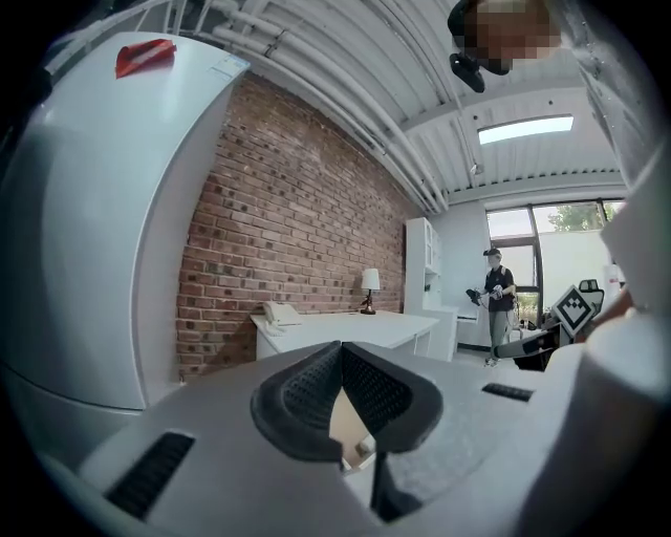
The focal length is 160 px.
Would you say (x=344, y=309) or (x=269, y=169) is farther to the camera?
(x=344, y=309)

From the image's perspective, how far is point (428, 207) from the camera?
2585 millimetres

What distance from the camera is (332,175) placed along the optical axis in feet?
3.964

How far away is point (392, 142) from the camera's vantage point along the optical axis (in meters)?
1.436

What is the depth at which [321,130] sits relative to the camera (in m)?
1.130

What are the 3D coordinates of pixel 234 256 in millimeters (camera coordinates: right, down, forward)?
(-538, -57, 736)

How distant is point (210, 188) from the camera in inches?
25.00

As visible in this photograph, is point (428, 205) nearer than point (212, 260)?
No

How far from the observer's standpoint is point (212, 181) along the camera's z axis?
0.638m

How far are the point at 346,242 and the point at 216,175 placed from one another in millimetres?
1004

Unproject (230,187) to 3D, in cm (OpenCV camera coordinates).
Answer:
(-58.2, -43.4, 70.4)

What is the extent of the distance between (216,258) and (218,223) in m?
0.177

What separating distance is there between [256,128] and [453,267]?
3230 millimetres

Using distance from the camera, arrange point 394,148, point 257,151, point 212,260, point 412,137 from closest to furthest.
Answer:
point 212,260 → point 257,151 → point 394,148 → point 412,137

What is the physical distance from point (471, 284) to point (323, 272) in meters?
2.631

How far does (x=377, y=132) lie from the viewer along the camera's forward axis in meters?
1.290

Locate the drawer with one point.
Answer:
(346, 420)

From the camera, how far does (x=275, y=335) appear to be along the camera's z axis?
0.535 meters
